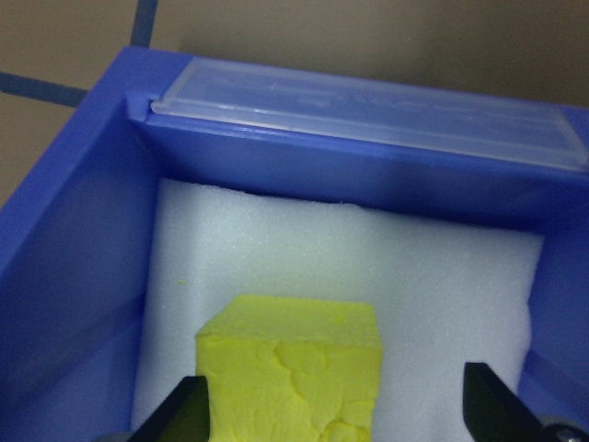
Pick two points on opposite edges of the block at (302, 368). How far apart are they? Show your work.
True size ≈ 5.7 cm
Endpoints: (197, 368), (380, 368)
Size in pixels = 380 - 197 = 183 px
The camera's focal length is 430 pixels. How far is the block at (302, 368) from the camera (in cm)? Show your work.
Depth = focal length × true size / size in pixels = 430 × 5.7 / 183 = 13.4 cm
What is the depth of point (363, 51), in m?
0.211
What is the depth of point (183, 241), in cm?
19.0
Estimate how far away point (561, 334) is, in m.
0.168
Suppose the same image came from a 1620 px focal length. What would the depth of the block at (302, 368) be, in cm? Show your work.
Depth = focal length × true size / size in pixels = 1620 × 5.7 / 183 = 50.5 cm
